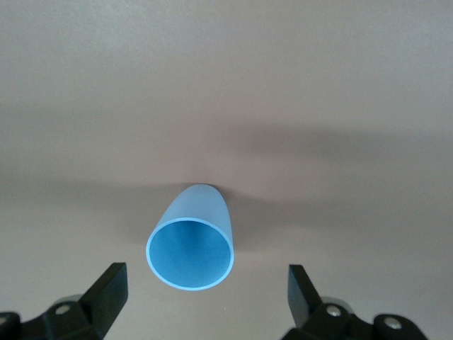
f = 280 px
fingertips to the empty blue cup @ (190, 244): 15.0 centimeters
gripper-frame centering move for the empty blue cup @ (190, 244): left 3.0 centimeters, down 4.0 centimeters
